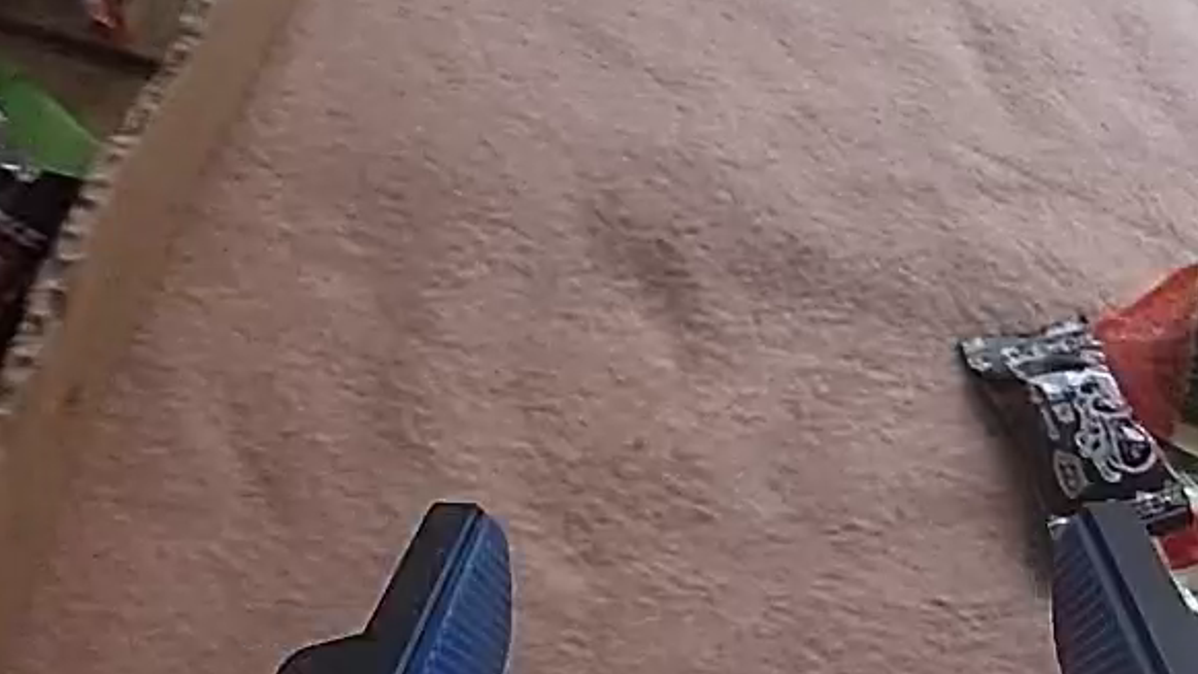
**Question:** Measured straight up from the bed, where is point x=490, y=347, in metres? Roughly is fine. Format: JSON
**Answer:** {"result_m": 0.00}

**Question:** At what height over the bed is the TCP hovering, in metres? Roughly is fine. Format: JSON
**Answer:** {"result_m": 0.06}

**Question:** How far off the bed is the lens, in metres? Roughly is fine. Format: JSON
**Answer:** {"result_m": 0.17}

